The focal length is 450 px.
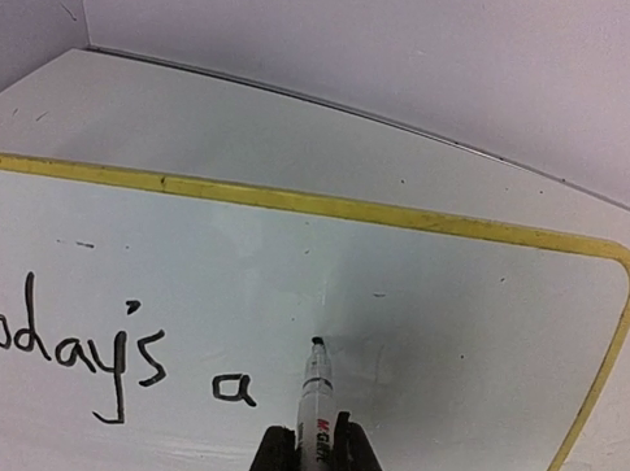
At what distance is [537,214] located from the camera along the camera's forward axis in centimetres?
45.0

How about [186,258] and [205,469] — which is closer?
[186,258]

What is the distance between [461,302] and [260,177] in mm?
345

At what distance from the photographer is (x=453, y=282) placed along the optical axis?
5.53 inches

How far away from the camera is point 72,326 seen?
0.15m

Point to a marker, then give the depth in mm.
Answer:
(315,391), 117 mm

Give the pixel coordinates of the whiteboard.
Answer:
(465, 336)

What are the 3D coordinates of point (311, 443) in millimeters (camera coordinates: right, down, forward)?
(-1, 45, 89)

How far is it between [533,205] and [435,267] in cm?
38.3

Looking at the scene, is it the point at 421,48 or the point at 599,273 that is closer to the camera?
the point at 599,273

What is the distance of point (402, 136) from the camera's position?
0.53m

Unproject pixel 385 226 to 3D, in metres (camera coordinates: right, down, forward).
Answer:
(0.021, -0.003, 0.136)

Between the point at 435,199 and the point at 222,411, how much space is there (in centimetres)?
35.2

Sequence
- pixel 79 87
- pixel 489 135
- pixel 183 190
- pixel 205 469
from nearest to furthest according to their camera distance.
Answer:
pixel 183 190 → pixel 205 469 → pixel 489 135 → pixel 79 87

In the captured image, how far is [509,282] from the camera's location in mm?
140

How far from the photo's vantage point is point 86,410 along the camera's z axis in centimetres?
16.8

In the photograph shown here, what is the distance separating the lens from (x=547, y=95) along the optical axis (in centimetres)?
47.0

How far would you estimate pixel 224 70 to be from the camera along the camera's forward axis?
2.216ft
